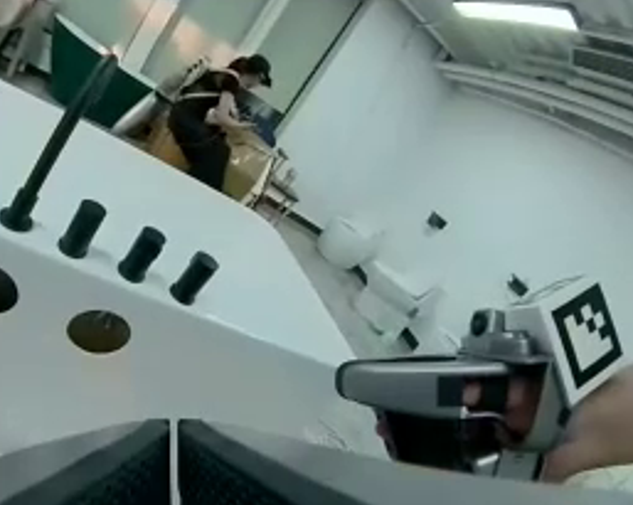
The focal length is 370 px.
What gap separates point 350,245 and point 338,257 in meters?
0.18

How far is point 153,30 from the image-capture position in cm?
303.3

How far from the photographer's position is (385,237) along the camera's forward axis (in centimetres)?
437.7

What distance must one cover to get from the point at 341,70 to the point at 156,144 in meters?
2.46

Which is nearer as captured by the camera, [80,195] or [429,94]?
[80,195]

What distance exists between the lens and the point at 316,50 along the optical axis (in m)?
3.88

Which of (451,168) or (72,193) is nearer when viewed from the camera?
(72,193)

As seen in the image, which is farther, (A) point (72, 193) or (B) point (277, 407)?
(B) point (277, 407)

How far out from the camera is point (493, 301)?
327.6 centimetres

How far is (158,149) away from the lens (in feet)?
7.63

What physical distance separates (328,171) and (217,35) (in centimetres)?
196.3

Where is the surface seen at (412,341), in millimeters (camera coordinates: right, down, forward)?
(907, 808, 3625)

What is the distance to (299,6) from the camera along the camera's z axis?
355.2 cm

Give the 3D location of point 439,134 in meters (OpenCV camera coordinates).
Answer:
(1.462, -1.324, 4.430)

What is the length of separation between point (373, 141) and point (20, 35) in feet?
12.64

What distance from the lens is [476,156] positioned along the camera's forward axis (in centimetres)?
397.9

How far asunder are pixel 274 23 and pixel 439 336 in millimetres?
3257

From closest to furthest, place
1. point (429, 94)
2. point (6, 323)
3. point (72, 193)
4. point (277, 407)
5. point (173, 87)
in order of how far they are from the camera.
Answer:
point (6, 323)
point (72, 193)
point (277, 407)
point (173, 87)
point (429, 94)

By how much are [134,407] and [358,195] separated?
14.180 feet

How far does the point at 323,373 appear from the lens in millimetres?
818

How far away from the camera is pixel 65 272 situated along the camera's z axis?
454mm

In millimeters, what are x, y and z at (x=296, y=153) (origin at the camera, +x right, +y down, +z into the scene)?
(-189, -1109, 4235)

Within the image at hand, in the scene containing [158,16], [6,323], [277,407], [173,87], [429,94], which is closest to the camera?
[6,323]
